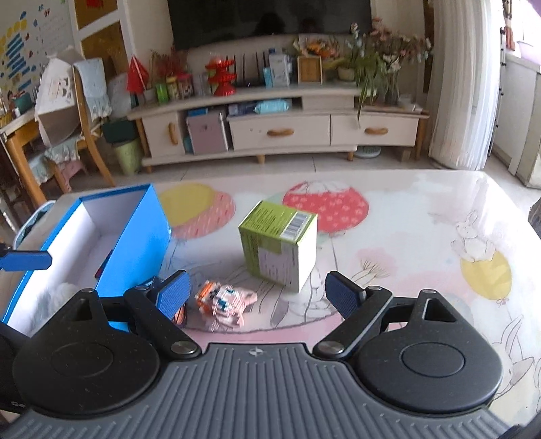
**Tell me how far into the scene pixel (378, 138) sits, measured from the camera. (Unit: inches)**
Depth: 50 in.

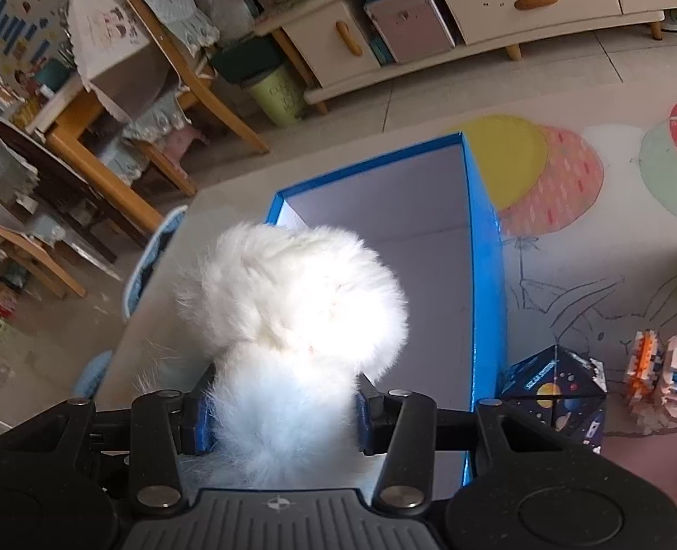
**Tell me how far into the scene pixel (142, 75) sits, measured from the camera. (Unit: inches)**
Depth: 53 in.

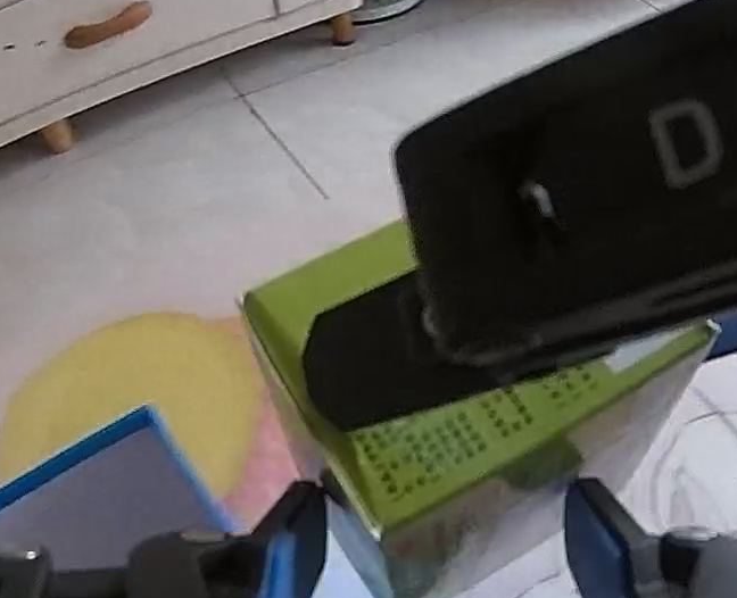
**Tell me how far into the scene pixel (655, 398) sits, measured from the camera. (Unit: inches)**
Depth: 6 in.

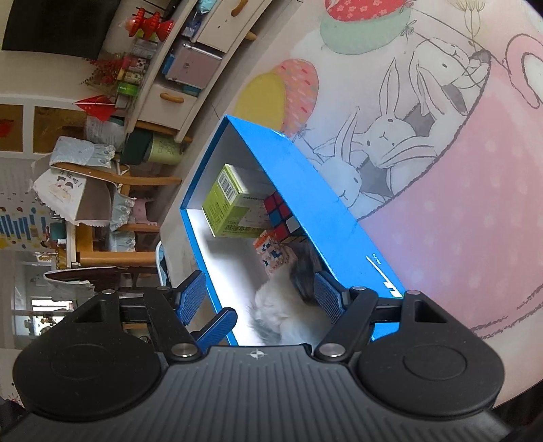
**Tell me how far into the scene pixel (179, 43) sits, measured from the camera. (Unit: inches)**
Depth: 40 in.

